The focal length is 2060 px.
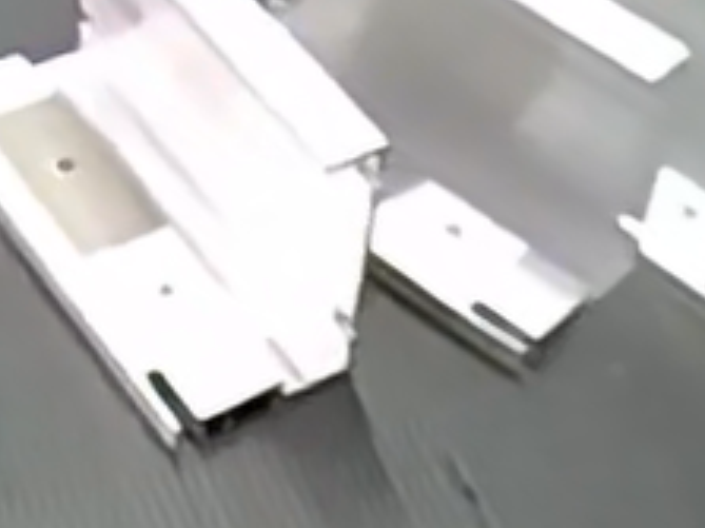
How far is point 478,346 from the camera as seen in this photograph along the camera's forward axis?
1.649 ft

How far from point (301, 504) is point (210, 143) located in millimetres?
127

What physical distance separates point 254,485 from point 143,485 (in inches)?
0.99

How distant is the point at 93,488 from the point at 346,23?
16.4 cm

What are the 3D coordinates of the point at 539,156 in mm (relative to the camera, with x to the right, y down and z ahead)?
(49, -28, 535)

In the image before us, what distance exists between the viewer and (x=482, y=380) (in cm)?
49.8

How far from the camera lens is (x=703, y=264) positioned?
519 millimetres

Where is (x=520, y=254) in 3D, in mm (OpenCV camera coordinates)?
(42, -2, 517)

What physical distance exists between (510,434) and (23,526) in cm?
11.5

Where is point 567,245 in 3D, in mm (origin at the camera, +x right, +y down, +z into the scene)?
(55, -5, 523)

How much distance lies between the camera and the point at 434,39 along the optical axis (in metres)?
0.55

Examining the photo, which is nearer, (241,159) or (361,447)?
(361,447)

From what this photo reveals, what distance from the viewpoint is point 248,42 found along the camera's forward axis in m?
0.47

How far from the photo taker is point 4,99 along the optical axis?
536 millimetres

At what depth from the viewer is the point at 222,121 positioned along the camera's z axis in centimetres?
56.1

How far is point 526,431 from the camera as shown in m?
0.49

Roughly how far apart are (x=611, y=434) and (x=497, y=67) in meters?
0.11

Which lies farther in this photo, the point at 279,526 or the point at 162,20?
the point at 162,20

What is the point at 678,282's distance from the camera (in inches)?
20.32

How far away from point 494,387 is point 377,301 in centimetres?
3.5

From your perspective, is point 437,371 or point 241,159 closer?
point 437,371
